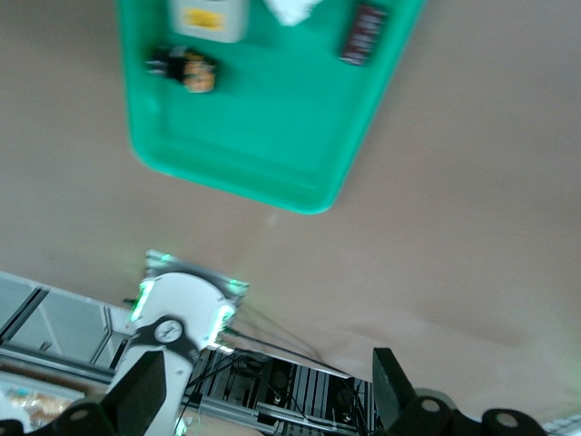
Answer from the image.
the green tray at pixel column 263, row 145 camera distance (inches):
17.5
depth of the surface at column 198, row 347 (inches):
24.3
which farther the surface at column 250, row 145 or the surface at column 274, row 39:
surface at column 250, row 145
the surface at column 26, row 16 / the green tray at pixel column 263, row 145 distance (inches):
11.3
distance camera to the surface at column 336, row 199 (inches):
19.1
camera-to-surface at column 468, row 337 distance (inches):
26.4
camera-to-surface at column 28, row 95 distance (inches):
17.6
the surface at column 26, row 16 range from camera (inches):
14.9
